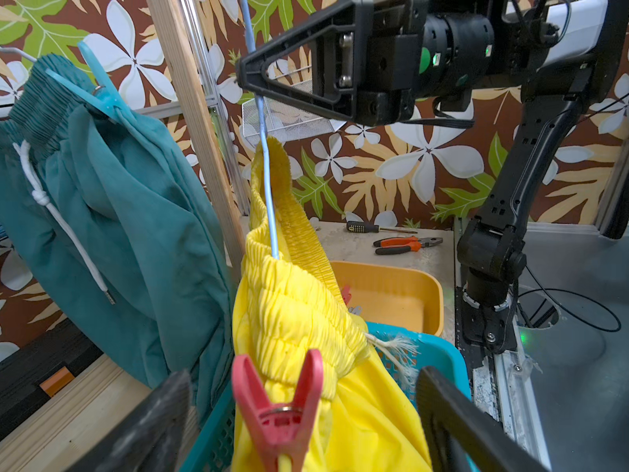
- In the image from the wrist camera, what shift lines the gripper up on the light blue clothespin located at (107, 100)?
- 14.1 cm to the left; 8.2 cm up
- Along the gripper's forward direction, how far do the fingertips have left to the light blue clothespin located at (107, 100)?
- 14.5 cm
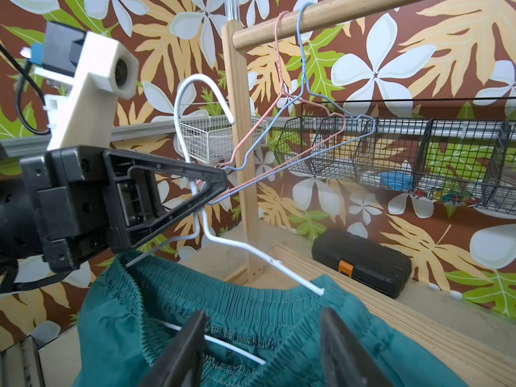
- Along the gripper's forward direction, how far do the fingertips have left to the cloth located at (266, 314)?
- 7.8 cm
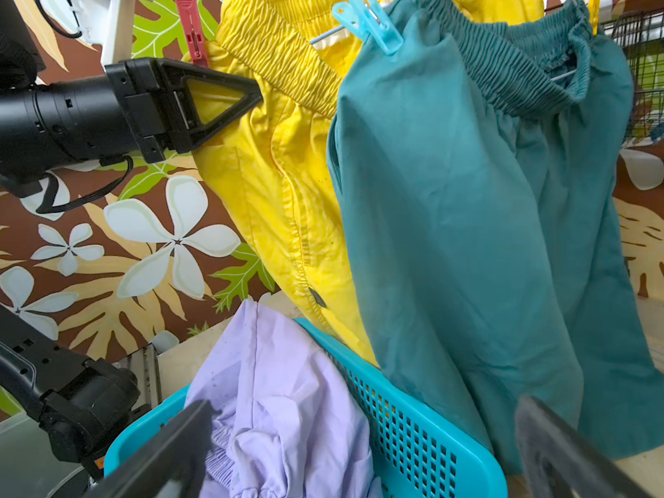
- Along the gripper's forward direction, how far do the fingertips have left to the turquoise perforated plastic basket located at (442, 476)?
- 9.9 cm
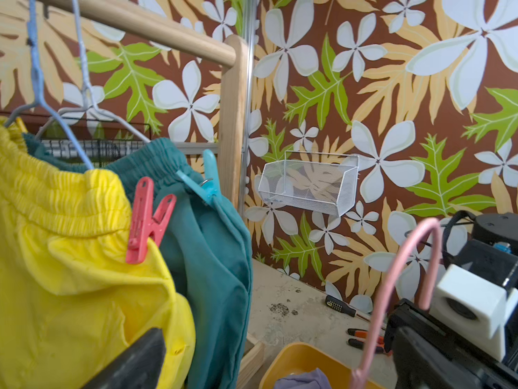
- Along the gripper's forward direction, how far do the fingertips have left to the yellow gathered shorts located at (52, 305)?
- 10.3 cm
